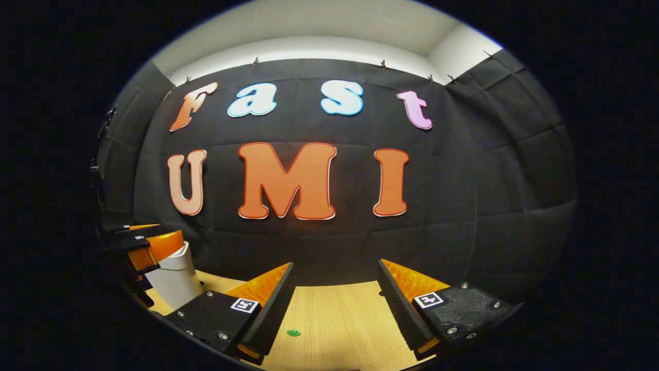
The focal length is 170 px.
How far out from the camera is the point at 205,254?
20.59 inches

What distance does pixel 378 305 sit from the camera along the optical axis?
43.7 centimetres

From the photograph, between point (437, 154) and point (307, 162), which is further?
point (437, 154)

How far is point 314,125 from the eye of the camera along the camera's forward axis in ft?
1.93

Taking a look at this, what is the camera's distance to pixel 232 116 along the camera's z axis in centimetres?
53.4

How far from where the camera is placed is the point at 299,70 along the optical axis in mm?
595

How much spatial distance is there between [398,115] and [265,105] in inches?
23.34

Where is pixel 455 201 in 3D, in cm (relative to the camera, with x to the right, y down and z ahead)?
(62.5, 6.6, 64.2)

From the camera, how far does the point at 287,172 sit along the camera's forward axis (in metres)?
0.56

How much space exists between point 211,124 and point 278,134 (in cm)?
33.4

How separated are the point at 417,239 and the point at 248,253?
71.2 centimetres

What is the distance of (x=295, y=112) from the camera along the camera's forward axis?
0.58 m

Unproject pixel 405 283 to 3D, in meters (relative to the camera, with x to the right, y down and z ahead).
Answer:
(0.056, 0.078, 0.093)

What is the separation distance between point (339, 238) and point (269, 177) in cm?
35.8

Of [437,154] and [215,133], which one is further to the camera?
[437,154]

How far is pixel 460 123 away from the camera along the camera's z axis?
72.1 cm

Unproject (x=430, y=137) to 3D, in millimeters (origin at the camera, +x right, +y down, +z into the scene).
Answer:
(490, -294, 662)

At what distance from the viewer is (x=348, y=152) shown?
1.946 ft

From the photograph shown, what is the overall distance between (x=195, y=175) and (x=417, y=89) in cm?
125.4

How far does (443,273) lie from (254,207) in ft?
3.29
